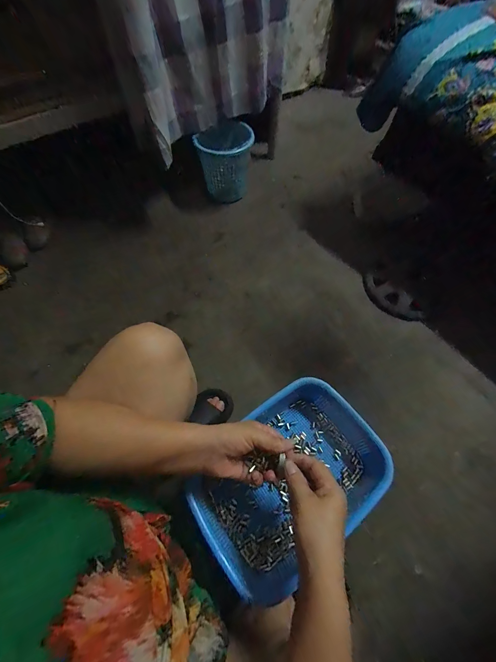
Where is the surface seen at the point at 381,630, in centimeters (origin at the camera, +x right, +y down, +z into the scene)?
(28.6, 64.1, 58.2)

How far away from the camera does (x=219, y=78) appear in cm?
88.6

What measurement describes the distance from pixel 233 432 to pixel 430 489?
27.98 inches

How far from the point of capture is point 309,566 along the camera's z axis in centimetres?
27.2

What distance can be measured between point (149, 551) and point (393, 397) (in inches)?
33.04

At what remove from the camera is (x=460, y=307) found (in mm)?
852

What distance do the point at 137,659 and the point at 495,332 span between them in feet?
3.410

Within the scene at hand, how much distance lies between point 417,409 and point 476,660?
525 mm

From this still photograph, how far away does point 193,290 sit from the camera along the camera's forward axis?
1029mm

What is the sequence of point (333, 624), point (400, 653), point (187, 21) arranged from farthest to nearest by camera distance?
1. point (187, 21)
2. point (400, 653)
3. point (333, 624)

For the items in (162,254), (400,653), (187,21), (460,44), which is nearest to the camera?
(400,653)

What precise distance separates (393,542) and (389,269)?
2.645 ft

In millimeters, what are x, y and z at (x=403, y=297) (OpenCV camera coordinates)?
(538, -114, 941)

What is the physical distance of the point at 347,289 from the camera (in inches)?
39.60

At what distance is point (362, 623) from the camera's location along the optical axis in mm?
604

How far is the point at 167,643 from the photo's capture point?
297 millimetres

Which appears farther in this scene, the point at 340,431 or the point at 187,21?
the point at 187,21

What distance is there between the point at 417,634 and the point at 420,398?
55.3 cm

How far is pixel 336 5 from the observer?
1.390m

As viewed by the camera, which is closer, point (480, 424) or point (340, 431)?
point (340, 431)

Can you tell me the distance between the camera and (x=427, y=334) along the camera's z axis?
35.93 inches

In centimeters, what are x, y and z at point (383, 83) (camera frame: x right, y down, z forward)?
(43.1, -78.8, 86.5)

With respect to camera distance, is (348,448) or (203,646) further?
(348,448)
